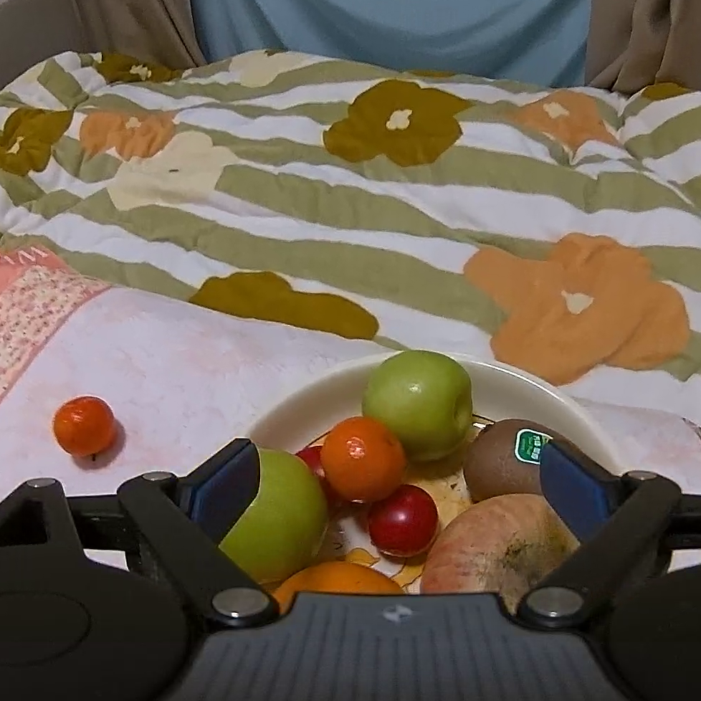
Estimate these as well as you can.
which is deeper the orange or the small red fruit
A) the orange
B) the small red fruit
B) the small red fruit
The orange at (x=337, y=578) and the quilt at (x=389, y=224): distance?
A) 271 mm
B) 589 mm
B) 589 mm
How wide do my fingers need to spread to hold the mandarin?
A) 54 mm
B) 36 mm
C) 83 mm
B) 36 mm
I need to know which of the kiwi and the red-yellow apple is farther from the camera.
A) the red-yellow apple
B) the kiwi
B) the kiwi
